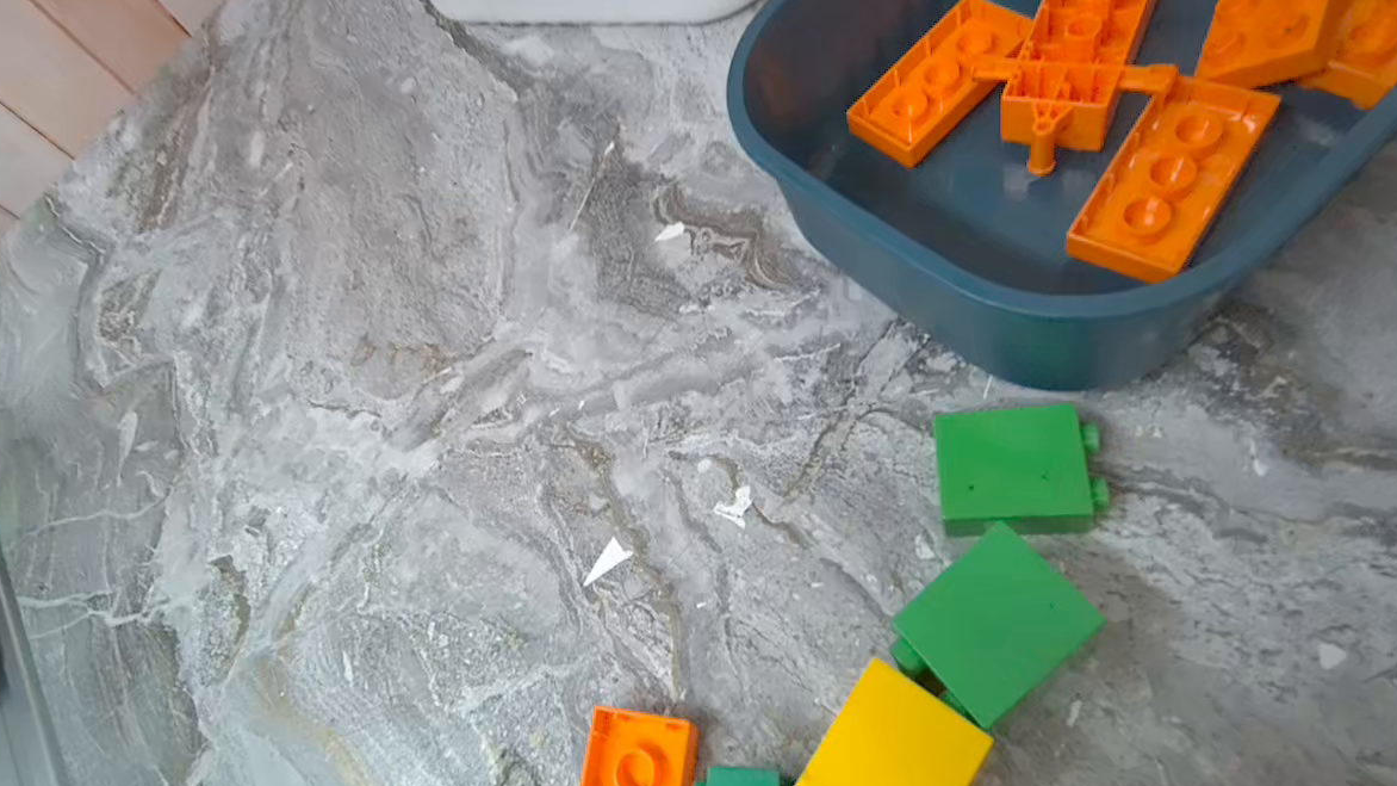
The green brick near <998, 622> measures 4 cm across.
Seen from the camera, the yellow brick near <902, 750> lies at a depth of 20 cm.
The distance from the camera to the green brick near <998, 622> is 20 cm.
